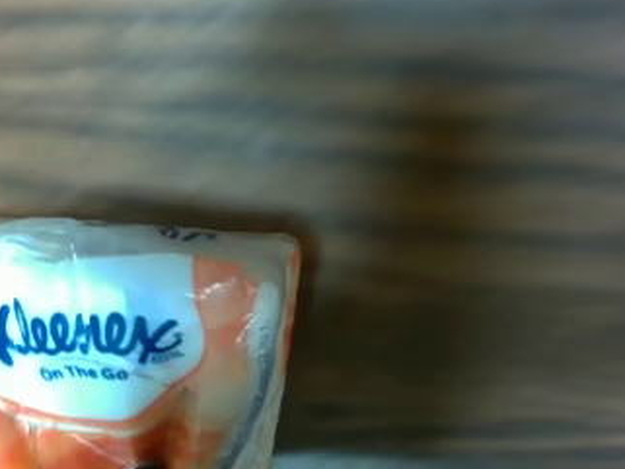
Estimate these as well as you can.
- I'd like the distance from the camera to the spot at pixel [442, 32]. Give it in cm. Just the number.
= 8.9
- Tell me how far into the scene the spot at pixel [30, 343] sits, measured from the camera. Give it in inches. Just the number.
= 3.2
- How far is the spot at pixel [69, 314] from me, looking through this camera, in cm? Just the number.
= 8.1
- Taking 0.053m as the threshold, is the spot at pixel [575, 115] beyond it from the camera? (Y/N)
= Y.
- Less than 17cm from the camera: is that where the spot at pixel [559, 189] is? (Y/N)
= Y.
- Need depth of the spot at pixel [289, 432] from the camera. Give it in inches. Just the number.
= 4.1
